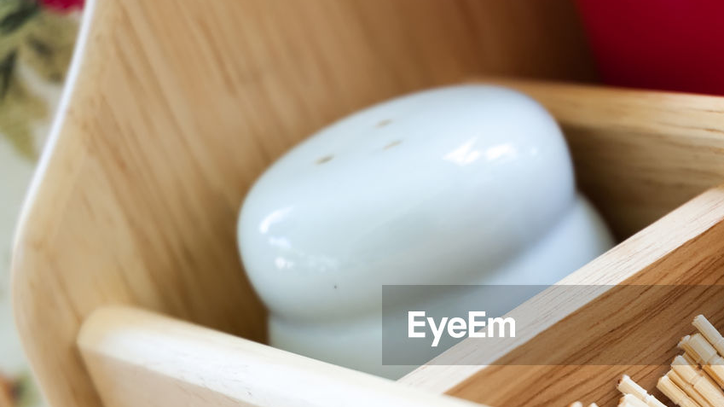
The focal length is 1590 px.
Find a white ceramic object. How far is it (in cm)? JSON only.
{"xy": [412, 216], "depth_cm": 22.4}
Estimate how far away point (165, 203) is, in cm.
25.3
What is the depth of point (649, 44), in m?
0.254
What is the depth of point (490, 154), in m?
0.230
